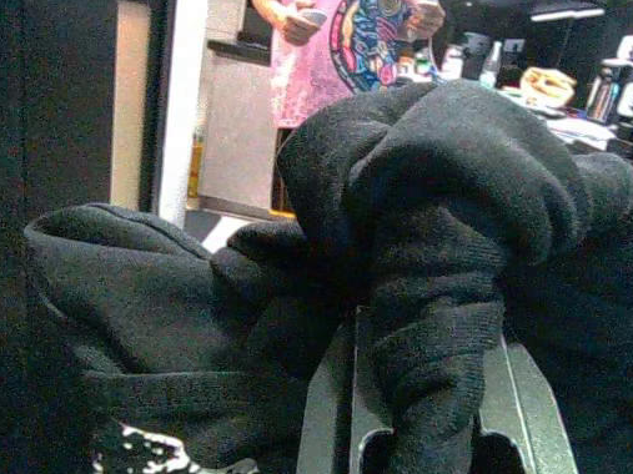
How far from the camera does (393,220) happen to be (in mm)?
70

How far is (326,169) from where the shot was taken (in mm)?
80

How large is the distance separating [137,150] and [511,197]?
3.282ft

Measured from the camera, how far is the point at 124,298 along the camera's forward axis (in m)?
0.117

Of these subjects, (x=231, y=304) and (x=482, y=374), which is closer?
(x=482, y=374)

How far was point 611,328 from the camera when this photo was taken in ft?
0.299

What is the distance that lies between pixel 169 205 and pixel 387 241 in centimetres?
110.0

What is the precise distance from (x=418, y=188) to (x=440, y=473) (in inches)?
1.39

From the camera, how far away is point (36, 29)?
9.95 inches

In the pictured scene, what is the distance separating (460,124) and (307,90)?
1.165m

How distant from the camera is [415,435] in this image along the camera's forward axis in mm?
61

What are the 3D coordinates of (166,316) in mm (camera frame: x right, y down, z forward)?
(-33, 17, 115)

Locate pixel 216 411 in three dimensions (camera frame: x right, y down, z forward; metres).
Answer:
(-0.020, 0.035, 0.105)

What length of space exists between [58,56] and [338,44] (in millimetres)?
972

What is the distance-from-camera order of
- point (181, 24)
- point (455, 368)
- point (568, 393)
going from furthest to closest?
point (181, 24) > point (568, 393) > point (455, 368)

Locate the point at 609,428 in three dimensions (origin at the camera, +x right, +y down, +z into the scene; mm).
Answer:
(59, 39, 99)

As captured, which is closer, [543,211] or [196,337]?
[543,211]

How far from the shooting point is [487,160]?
0.210 ft

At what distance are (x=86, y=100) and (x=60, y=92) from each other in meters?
0.027

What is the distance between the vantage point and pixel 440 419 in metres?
0.061

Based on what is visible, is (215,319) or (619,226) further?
(215,319)

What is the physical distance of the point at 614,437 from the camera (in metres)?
0.099

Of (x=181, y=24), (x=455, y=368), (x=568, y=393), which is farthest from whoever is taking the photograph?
(x=181, y=24)
